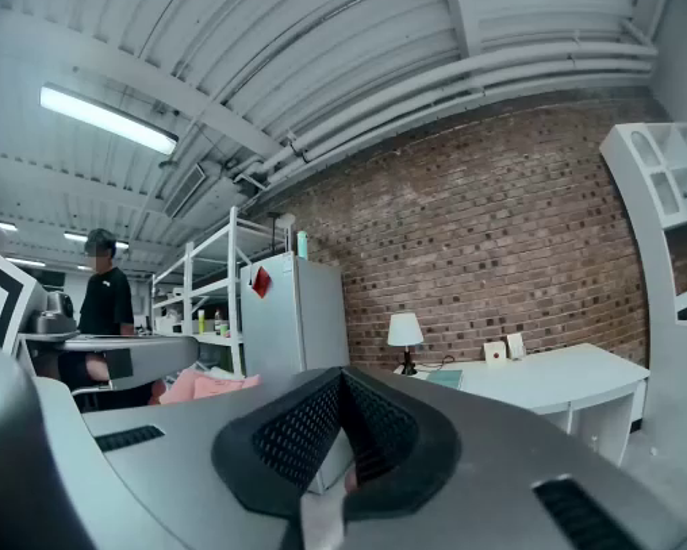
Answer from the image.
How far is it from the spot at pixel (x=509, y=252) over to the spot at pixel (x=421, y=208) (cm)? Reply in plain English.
~61.0 cm
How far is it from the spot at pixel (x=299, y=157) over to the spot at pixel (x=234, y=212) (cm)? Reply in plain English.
~70.1 cm
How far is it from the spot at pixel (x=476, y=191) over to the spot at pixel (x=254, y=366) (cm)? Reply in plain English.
~174.5 cm
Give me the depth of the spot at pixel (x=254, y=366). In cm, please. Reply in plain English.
113.5 cm.
